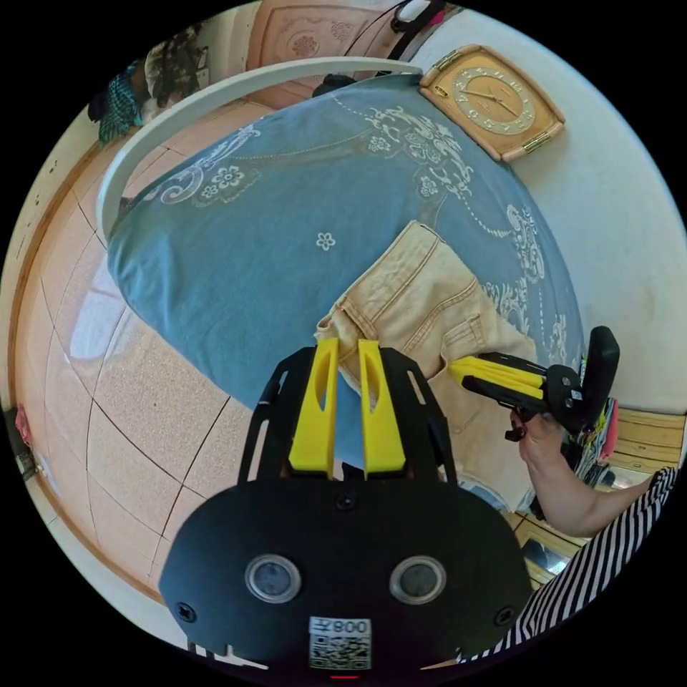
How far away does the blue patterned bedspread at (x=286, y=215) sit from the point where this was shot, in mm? 201 mm
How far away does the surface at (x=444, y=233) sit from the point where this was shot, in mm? 280 mm
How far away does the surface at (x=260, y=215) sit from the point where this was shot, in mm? 192 mm
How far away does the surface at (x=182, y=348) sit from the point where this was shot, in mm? 182 mm
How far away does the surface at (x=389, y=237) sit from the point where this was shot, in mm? 246 mm
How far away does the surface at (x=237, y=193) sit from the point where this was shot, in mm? 180 mm
